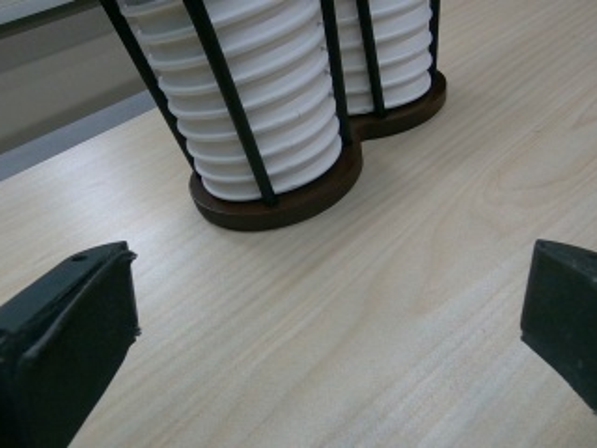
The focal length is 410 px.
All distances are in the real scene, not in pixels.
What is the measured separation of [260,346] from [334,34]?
0.502ft

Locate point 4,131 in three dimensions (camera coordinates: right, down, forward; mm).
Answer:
(-947, -297, 1290)

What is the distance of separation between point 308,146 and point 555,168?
0.409 ft

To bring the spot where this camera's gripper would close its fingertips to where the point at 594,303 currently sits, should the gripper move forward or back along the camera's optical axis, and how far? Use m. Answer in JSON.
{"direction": "back", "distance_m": 0.043}

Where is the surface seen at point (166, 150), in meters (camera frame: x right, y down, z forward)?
(-0.104, -0.058, 0.320)

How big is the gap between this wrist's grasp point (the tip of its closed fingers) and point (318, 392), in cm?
5.6

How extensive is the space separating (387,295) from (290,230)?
2.59 inches

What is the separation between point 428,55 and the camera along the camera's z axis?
0.848 feet

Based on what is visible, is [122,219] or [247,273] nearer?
[247,273]

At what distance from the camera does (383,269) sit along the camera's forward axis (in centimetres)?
17.6

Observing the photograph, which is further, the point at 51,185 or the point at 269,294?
the point at 51,185

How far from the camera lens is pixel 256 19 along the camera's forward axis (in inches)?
6.33

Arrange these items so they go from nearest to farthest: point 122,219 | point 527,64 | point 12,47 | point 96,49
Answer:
1. point 122,219
2. point 527,64
3. point 12,47
4. point 96,49

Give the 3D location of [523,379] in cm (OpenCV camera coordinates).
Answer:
(7.1, 4.9, 12.7)

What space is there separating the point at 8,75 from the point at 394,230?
1488 millimetres

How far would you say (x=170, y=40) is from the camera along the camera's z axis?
0.167 metres

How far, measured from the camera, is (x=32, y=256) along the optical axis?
0.241m

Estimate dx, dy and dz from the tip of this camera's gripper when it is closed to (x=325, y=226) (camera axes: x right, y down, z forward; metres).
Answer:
(0.005, -0.006, 0.092)

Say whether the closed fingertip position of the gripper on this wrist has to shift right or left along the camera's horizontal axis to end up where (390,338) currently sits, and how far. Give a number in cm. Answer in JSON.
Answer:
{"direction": "right", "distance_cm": 2.5}

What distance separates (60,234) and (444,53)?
33.7cm

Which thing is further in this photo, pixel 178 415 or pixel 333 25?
pixel 333 25

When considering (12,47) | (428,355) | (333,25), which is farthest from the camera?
(12,47)

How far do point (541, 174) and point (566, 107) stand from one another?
0.249 ft

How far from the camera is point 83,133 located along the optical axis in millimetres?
1402

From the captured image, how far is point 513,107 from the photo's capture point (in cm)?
25.9

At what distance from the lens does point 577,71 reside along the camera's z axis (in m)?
0.278

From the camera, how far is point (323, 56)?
19.7 centimetres
